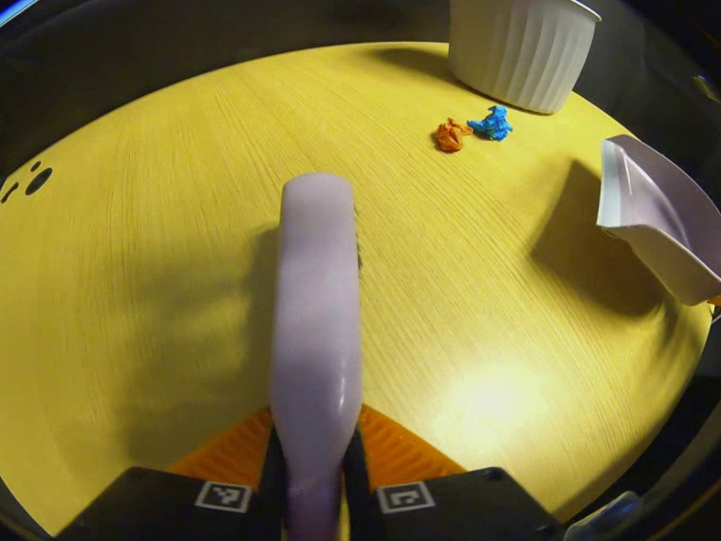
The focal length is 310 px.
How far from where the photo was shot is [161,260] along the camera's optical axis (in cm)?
18.3

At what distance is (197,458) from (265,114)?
0.338 metres

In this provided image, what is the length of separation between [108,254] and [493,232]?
303mm

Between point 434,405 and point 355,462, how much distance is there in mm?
75

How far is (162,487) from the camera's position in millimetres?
50

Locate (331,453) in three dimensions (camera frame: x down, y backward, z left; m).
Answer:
(0.076, -0.093, 0.008)

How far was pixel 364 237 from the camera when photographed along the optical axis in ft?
0.663

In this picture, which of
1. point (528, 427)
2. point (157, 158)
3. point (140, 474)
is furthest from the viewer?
point (157, 158)

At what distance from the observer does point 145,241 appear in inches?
7.47

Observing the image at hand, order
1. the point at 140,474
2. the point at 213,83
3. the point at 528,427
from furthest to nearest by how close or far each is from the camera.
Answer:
1. the point at 213,83
2. the point at 528,427
3. the point at 140,474

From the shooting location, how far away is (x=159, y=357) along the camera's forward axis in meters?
0.150

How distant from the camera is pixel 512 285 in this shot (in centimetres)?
19.1

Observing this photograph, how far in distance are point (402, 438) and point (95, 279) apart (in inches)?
9.64

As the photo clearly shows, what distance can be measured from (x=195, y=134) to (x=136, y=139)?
0.308 ft

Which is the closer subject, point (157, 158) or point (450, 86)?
point (157, 158)

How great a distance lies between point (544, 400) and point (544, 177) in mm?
229

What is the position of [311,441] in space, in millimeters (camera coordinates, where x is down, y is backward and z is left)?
(71, -93, 15)

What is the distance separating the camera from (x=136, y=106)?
303 mm

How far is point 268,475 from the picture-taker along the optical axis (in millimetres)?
77

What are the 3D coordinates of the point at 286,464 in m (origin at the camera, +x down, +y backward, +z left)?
(0.084, -0.090, 0.025)

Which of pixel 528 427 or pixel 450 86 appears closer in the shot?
pixel 528 427

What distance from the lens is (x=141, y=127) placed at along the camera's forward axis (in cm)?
27.2

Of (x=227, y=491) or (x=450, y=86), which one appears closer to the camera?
(x=227, y=491)
